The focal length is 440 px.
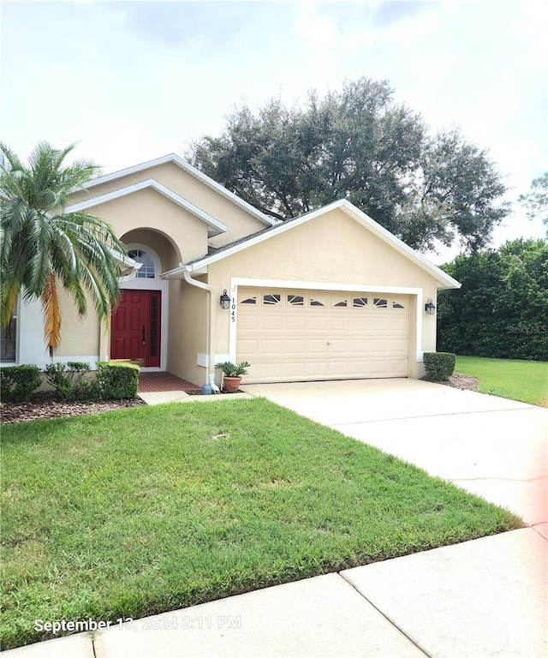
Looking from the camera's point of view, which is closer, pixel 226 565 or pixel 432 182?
pixel 226 565

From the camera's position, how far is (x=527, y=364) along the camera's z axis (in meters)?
17.6

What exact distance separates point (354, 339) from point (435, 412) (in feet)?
14.2

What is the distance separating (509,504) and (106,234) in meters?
8.20

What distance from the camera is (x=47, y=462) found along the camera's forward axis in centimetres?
521

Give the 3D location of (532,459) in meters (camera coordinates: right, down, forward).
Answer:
(3.43, 1.73, 5.89)

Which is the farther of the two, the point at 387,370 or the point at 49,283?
the point at 387,370

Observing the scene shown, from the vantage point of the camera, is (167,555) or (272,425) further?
(272,425)

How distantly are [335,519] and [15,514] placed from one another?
2.85 m

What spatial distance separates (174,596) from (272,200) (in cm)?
2367

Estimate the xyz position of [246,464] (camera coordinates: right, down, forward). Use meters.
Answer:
(-0.33, 1.62, 5.28)

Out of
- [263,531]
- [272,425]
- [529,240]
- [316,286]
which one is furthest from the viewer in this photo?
[529,240]

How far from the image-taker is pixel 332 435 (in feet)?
21.9

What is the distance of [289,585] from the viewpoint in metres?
3.09

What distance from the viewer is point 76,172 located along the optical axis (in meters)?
8.14

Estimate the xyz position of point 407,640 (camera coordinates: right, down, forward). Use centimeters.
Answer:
(77, 181, 258)

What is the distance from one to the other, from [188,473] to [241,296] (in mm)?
6925

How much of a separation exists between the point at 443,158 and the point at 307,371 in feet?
57.1

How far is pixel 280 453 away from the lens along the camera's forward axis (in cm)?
573

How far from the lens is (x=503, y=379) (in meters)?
13.3

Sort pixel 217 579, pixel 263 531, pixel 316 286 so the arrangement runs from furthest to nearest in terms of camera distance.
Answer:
pixel 316 286 > pixel 263 531 > pixel 217 579

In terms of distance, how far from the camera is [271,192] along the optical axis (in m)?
24.5

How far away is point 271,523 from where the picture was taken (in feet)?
12.7
